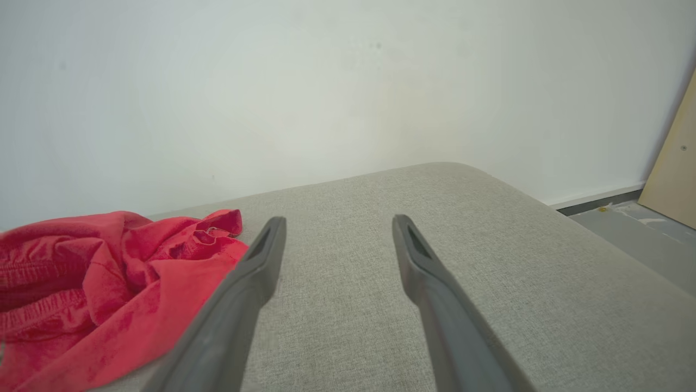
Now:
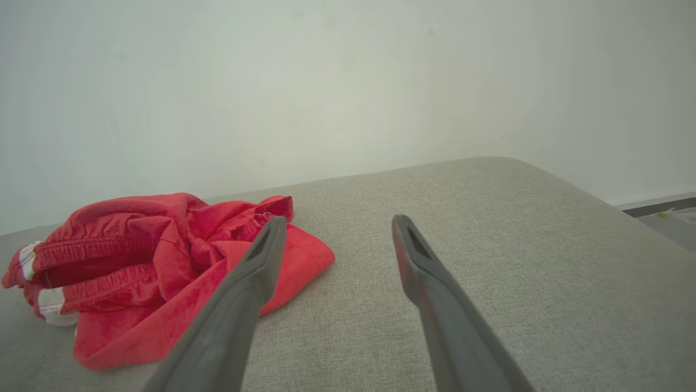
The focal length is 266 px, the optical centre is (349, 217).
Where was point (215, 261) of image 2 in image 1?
[150, 282]
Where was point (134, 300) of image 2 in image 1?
[64, 327]
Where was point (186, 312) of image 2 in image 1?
[118, 337]
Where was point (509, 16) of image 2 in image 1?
[451, 30]
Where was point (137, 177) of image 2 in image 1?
[82, 194]
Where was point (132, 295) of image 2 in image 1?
[63, 322]
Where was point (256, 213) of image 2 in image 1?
[197, 229]
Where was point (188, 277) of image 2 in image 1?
[121, 300]
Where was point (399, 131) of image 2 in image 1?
[355, 140]
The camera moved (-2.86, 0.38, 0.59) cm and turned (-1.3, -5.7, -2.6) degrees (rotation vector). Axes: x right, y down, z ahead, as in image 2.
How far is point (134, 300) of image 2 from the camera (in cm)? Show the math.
Same point in image 1: (64, 327)
Lens distortion: too large to triangulate
Depth ≈ 21.3 cm
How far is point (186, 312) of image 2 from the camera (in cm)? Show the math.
Same point in image 1: (118, 337)
Lens distortion: too large to triangulate
Depth ≈ 19.4 cm
